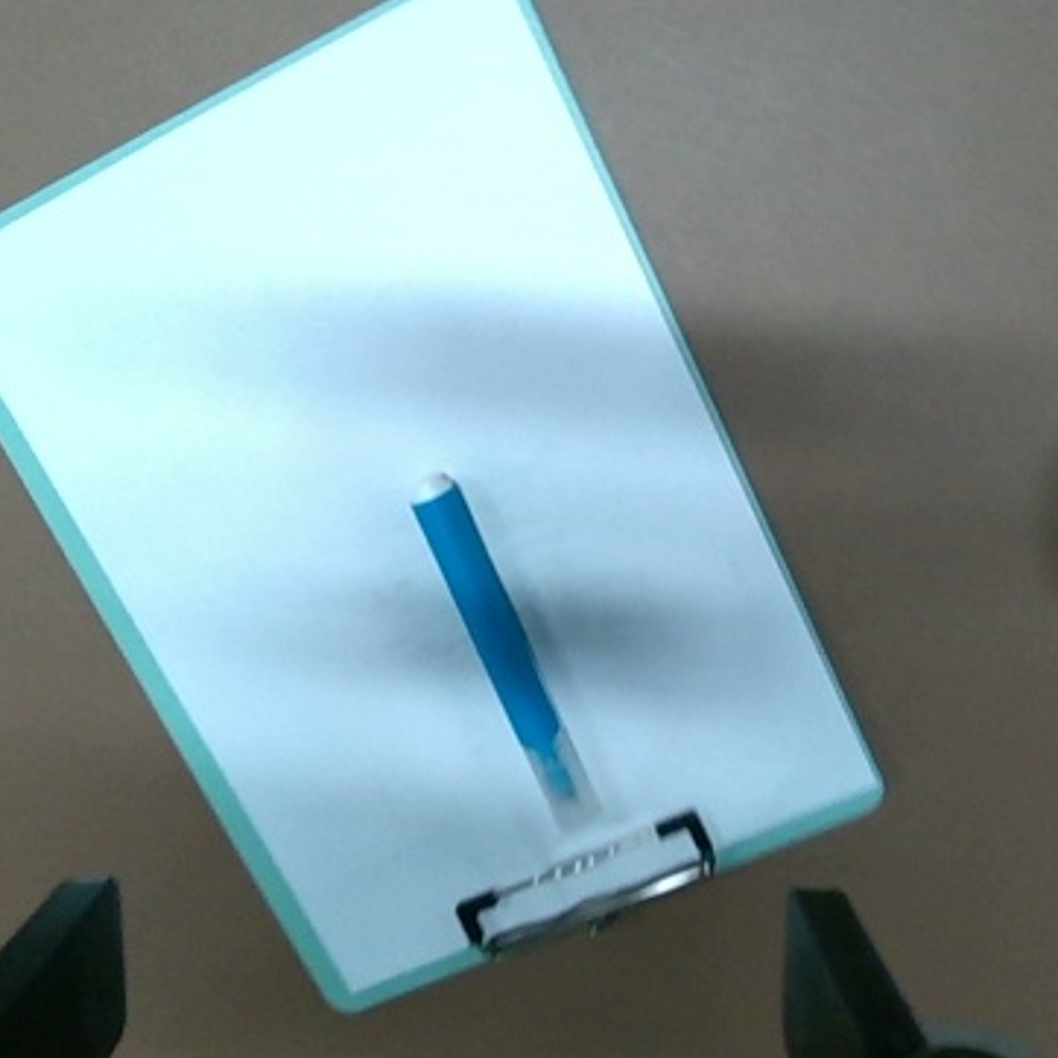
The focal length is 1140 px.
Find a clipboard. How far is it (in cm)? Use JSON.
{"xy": [366, 279], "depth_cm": 36.4}
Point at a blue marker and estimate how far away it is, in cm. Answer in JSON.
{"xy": [445, 515], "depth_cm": 36.7}
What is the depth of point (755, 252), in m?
0.357
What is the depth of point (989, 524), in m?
0.372
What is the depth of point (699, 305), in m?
0.362
